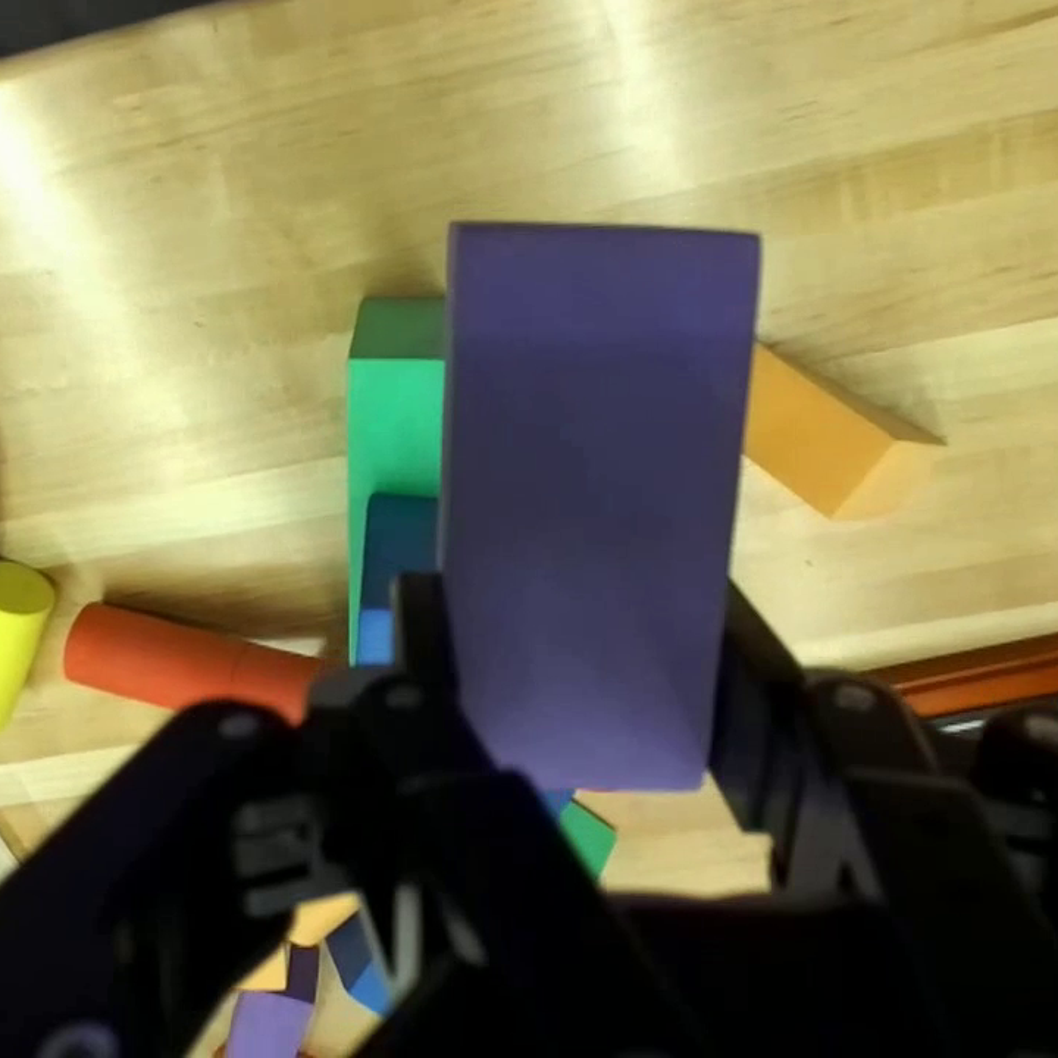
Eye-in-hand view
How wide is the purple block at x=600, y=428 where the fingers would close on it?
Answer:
3.7 cm
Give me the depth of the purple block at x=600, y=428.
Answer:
13.6 cm
